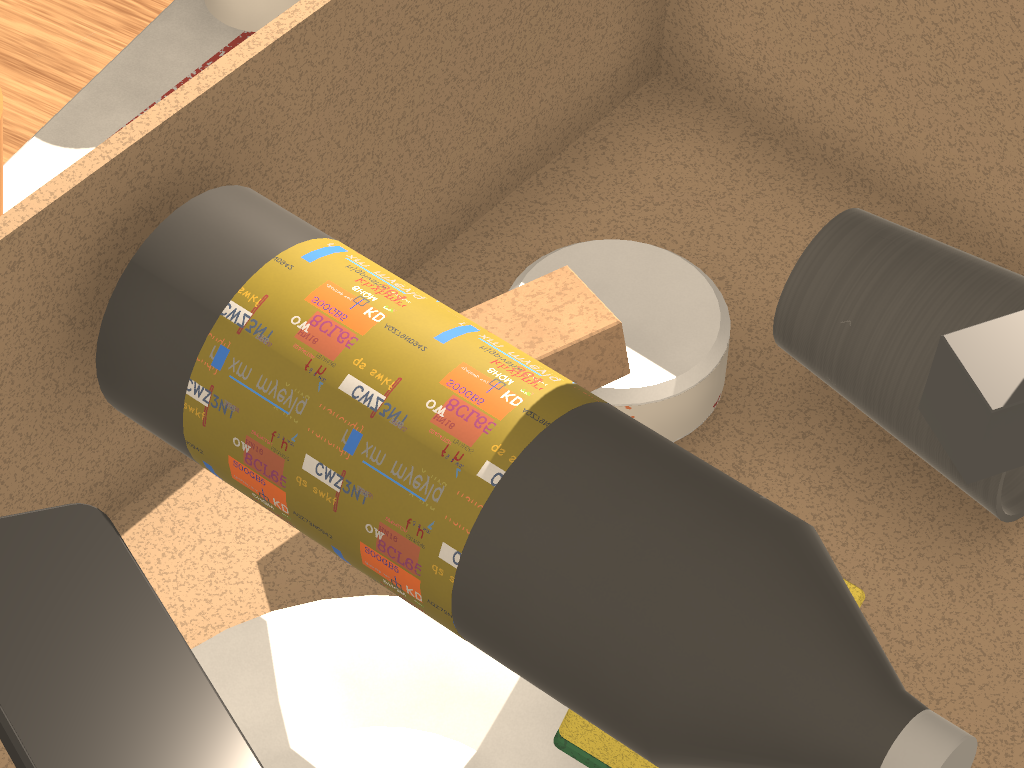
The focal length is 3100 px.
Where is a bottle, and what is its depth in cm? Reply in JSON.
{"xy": [503, 499], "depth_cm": 94.4}
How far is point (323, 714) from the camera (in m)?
1.057
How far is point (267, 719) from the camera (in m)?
1.052
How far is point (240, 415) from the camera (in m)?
0.991
